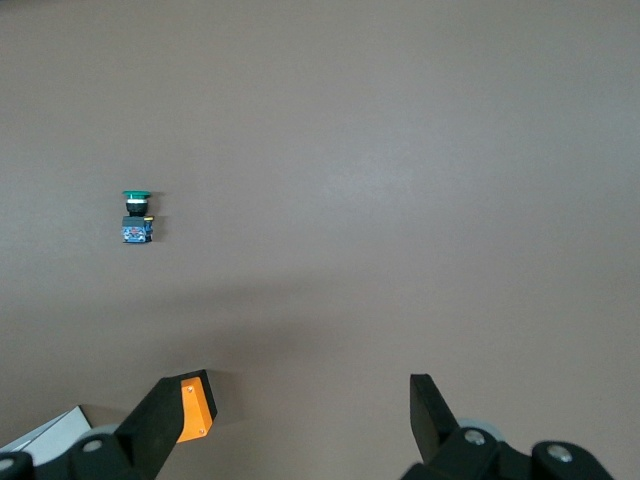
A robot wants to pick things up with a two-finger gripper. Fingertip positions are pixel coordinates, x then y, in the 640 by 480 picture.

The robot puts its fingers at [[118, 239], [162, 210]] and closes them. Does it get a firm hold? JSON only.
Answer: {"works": true}

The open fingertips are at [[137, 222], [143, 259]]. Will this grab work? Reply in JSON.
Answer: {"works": false, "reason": "finger_hits_object"}

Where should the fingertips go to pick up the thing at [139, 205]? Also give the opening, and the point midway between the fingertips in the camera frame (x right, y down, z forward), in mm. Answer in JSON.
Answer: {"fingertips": [[136, 245], [147, 188]], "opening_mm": 90, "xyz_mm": [-277, -37, 593]}

